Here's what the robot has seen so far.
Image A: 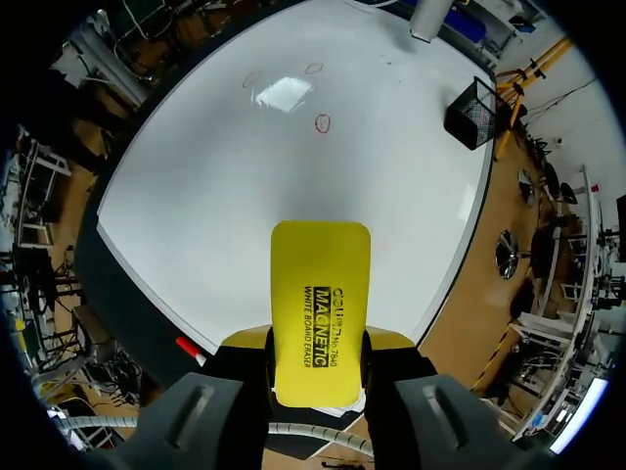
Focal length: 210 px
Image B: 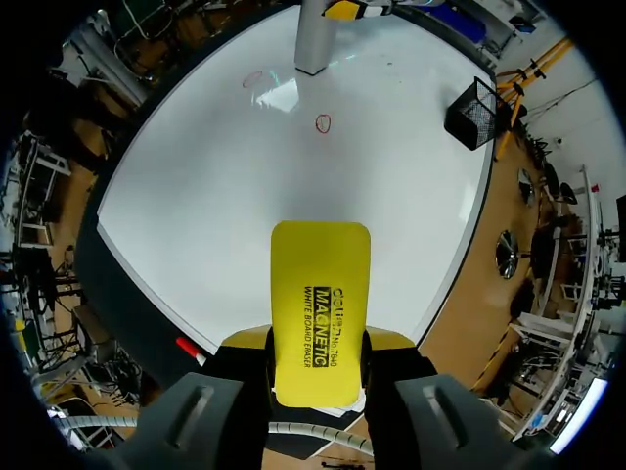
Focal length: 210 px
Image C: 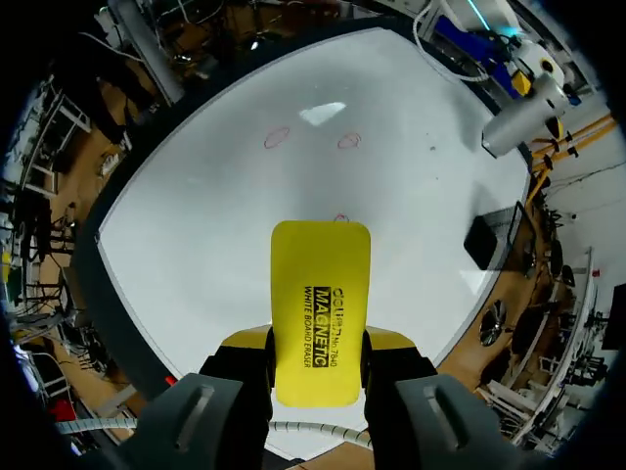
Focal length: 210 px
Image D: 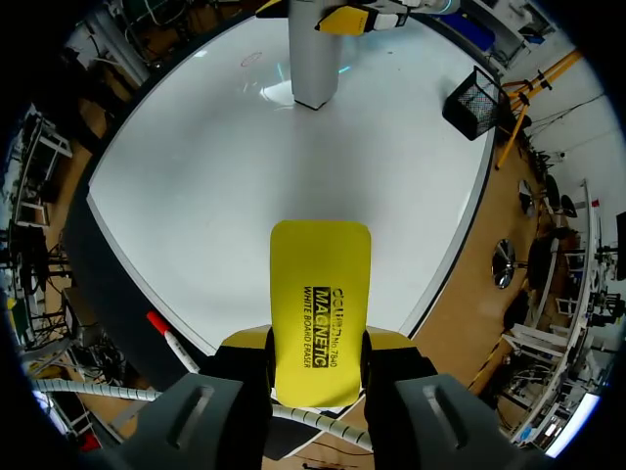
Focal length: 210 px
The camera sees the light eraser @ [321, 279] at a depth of 92 millimetres.
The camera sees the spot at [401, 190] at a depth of 232 millimetres.
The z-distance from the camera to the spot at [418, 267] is 228 millimetres.
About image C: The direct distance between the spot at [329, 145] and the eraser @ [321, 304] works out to 246 millimetres.
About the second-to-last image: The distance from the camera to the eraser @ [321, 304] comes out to 87 millimetres.
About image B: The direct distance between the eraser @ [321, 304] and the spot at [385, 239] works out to 177 millimetres.
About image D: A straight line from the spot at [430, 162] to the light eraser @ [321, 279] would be 246 millimetres long.
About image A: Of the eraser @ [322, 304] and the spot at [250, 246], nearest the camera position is the eraser @ [322, 304].
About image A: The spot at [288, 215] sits 242 millimetres from the camera.
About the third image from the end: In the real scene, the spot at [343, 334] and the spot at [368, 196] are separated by 192 millimetres, point to point.
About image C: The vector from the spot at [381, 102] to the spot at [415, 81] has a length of 137 millimetres.
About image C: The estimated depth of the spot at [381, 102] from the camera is 287 millimetres.
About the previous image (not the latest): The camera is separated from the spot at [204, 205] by 250 millimetres.
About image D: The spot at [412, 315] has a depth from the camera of 224 millimetres.
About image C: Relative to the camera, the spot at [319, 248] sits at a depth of 89 millimetres.
